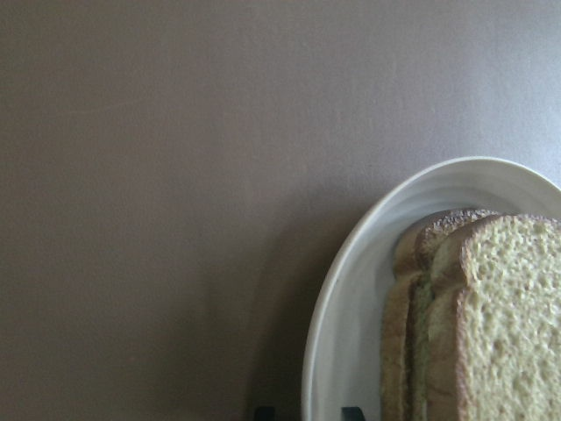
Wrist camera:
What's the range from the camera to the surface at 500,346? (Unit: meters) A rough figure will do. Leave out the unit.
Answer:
0.15
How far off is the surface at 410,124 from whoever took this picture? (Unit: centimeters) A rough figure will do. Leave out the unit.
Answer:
21
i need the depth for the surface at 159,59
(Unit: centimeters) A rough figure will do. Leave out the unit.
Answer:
16
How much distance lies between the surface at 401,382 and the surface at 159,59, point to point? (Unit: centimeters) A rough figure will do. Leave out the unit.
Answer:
16
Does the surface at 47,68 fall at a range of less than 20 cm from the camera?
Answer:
Yes
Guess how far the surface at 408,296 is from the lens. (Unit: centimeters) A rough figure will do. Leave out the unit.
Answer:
17
